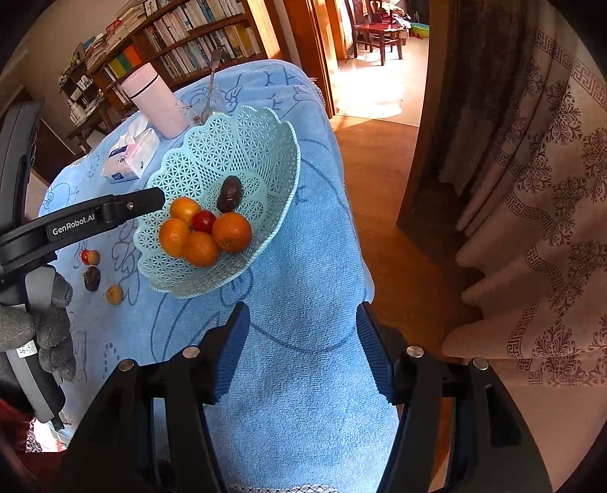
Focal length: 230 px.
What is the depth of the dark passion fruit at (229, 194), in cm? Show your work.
Actual size: about 2.3 cm
Edges: (219, 191), (242, 199)
Apparent size = sqrt((242 - 219)^2 + (199 - 191)^2) = 24 px
Depth = focal length * actual size / apparent size = 230 * 2.3 / 24 = 22.0 cm
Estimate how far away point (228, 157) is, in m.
0.264
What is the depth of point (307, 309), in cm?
17.1
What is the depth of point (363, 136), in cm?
120.0
